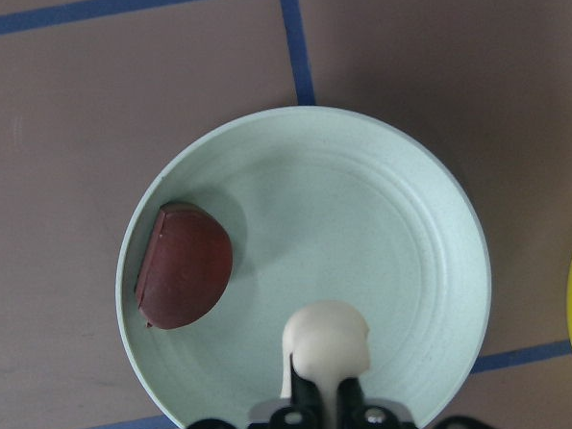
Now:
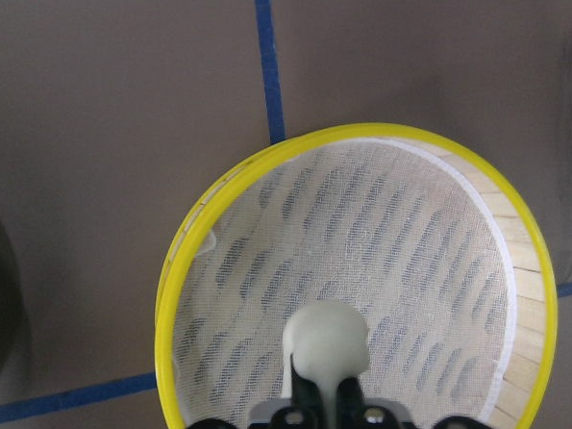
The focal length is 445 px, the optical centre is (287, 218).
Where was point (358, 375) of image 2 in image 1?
on the gripper
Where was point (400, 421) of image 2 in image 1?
on the gripper
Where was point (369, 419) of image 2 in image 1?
on the gripper
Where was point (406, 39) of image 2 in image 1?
out of view
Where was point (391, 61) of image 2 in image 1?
out of view
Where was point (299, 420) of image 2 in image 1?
on the gripper
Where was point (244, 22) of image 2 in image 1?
out of view
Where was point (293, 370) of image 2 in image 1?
on the gripper
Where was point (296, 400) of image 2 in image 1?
on the gripper
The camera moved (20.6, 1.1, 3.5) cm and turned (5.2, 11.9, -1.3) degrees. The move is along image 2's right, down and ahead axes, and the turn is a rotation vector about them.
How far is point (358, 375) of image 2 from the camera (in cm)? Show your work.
Match in image 1: it moves with the camera, so can't triangulate
Estimated depth ≈ 14.3 cm
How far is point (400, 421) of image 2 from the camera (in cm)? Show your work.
Match in image 1: it moves with the camera, so can't triangulate
Estimated depth ≈ 11.2 cm
